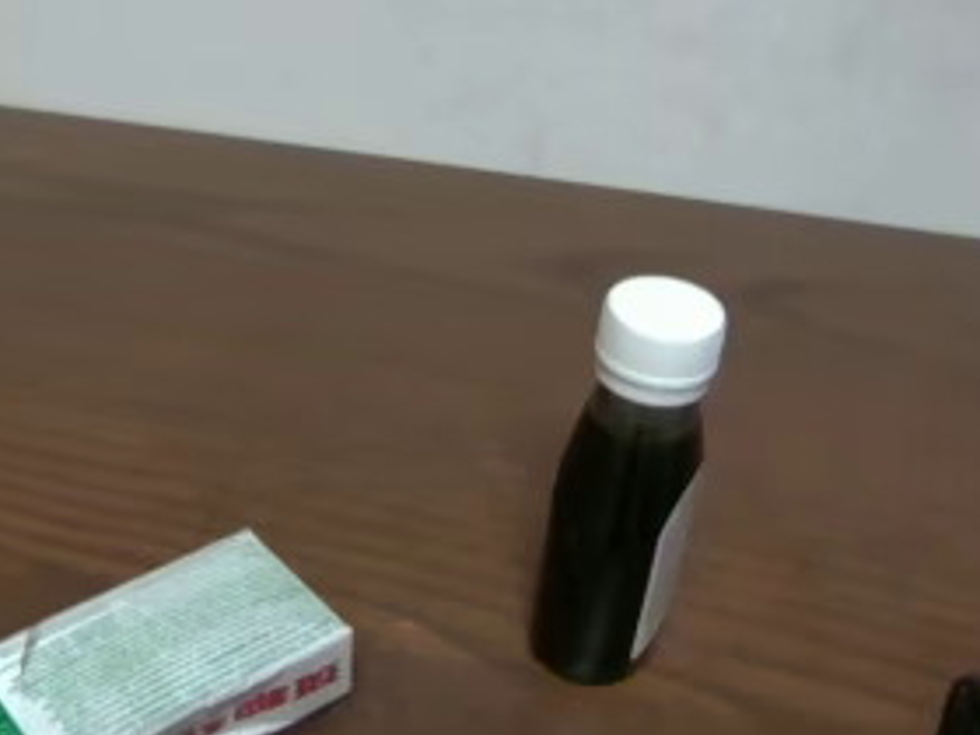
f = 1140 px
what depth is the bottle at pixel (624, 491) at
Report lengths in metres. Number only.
0.287
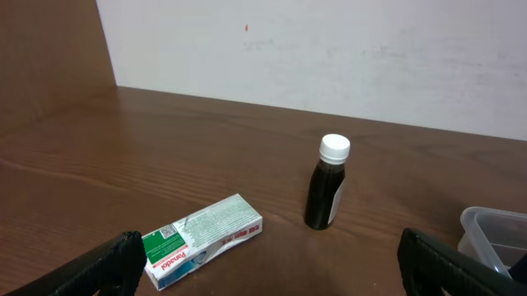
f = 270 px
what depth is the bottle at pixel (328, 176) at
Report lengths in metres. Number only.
0.283
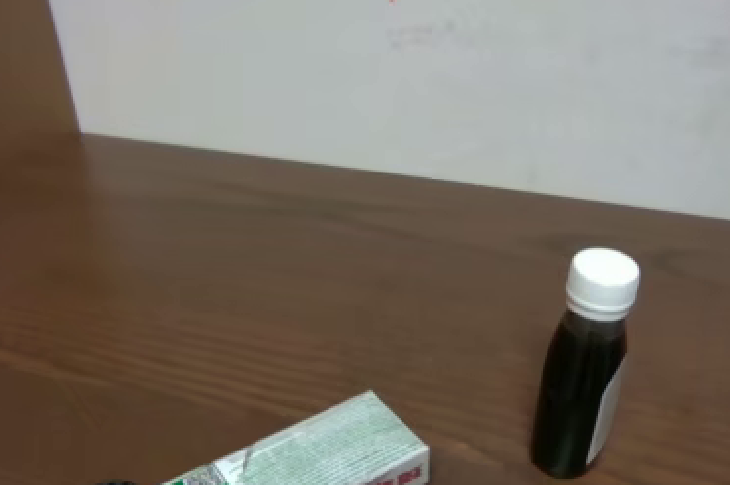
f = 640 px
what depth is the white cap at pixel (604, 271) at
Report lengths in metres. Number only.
0.270
